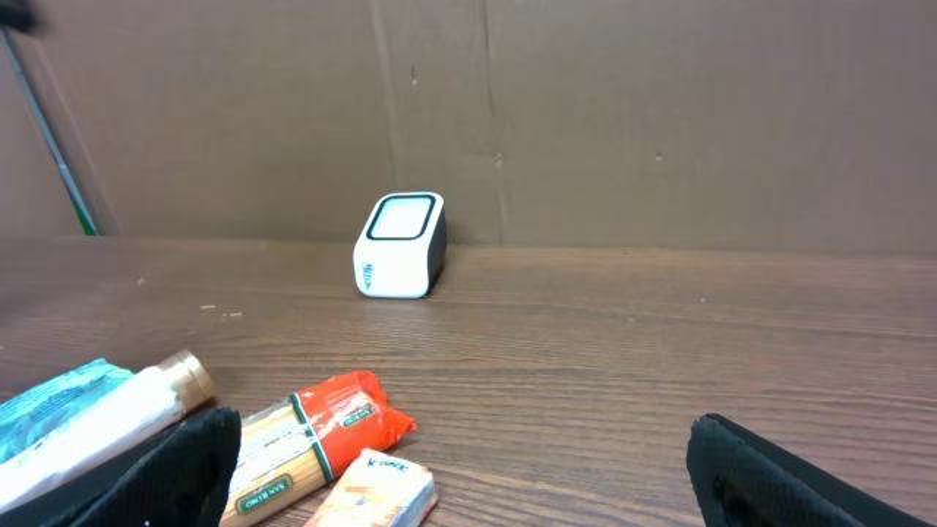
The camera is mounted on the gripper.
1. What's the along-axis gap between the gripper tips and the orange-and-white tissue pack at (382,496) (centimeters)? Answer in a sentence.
The orange-and-white tissue pack at (382,496) lies ahead of the gripper tips, along the gripper axis, by 11.8 centimeters.
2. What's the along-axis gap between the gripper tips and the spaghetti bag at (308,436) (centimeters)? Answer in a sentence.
The spaghetti bag at (308,436) lies ahead of the gripper tips, along the gripper axis, by 16.4 centimeters.
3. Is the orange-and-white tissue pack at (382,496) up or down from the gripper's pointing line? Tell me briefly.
The gripper should go down.
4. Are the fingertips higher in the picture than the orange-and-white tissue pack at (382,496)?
Yes.
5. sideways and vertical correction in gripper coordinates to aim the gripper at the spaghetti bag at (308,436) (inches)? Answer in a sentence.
It's 4.1 inches to the left and 6.5 inches down in the gripper's frame.
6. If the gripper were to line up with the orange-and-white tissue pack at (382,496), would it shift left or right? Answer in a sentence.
Horizontally, the orange-and-white tissue pack at (382,496) is offset from the gripper to the left.
